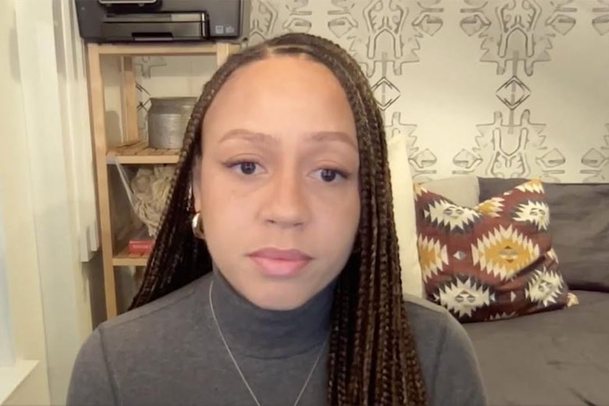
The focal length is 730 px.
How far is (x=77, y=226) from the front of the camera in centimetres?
194

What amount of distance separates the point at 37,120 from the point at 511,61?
1.40 meters

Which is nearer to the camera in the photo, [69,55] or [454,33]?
[69,55]

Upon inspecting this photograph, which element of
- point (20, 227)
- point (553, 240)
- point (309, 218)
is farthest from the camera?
point (553, 240)

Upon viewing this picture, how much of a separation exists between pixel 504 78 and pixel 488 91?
6 cm

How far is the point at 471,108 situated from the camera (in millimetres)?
2271

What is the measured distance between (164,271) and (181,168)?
150 mm

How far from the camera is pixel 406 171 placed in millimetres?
1967

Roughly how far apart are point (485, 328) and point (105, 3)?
125cm

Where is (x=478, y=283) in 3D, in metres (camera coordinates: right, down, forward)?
(0.45, 0.21, 1.89)

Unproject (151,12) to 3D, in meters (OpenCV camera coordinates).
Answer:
(-0.38, -0.47, 1.79)

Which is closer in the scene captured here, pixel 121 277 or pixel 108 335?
pixel 108 335

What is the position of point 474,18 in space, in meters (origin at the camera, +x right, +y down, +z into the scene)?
(0.52, -0.56, 2.21)

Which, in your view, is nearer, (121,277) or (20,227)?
(20,227)

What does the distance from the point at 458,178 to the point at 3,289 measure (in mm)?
1300

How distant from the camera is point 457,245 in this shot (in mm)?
1917

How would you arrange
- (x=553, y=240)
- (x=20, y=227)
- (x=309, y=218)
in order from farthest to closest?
(x=553, y=240)
(x=20, y=227)
(x=309, y=218)

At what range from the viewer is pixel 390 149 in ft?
6.65

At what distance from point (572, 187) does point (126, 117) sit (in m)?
1.39

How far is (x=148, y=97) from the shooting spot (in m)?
2.27

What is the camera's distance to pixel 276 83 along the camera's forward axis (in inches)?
32.0

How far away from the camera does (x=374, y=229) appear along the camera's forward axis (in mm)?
857

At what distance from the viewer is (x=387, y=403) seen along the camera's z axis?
87 centimetres
